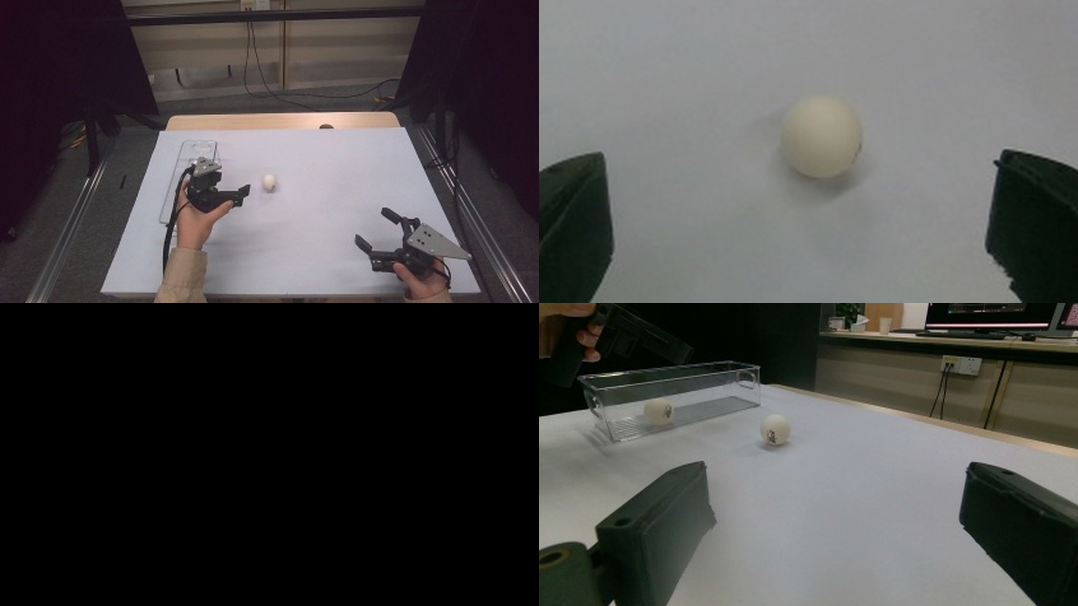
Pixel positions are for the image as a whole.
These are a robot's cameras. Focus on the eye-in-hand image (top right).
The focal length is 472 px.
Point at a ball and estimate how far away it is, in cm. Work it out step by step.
Position in the image: (818, 135)
Edges: (780, 137), (862, 137)
Span in the image = 862 − 780 = 82 px
Real span ≈ 3.8 cm
Depth = focal length × real span ÷ span in the image = 472 × 3.8 ÷ 82 = 21.9 cm
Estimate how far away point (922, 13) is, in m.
0.340
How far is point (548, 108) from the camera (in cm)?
24.6
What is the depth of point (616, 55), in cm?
27.7
